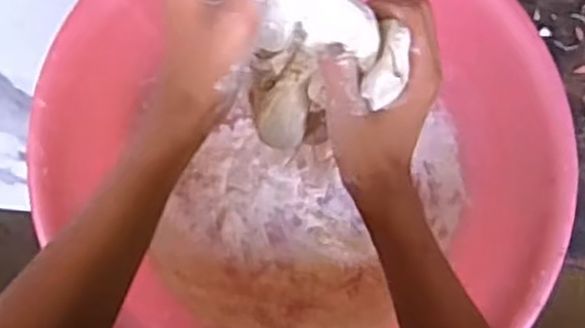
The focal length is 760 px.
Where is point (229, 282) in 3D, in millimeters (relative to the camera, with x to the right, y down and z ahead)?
(-56, 106, 673)

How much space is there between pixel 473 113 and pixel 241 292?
0.850 feet

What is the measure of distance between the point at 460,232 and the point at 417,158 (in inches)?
3.22

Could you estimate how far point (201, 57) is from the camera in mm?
438

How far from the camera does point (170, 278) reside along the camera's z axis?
0.67 metres

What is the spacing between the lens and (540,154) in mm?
614

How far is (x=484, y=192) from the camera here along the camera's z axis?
665mm

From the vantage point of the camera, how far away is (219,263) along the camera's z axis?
67.6 cm

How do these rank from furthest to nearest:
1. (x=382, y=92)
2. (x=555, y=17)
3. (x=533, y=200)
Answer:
(x=555, y=17) → (x=533, y=200) → (x=382, y=92)

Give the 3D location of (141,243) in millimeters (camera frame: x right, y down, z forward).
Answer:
(-90, 48, 454)

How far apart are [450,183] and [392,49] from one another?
0.27 m

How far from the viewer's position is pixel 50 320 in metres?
0.41

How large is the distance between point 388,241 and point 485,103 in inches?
8.36

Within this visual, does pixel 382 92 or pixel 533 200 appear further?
pixel 533 200

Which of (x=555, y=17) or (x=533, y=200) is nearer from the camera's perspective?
(x=533, y=200)

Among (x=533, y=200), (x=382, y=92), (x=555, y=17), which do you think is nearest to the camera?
(x=382, y=92)

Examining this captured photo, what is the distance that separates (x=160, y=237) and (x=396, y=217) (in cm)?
26.1

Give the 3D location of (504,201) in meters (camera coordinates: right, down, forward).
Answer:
(0.182, 0.032, 0.643)

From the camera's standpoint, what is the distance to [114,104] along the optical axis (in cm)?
59.6

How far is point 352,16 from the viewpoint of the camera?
1.513 ft

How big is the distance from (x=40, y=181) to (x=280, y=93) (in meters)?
0.19

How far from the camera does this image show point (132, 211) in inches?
17.48
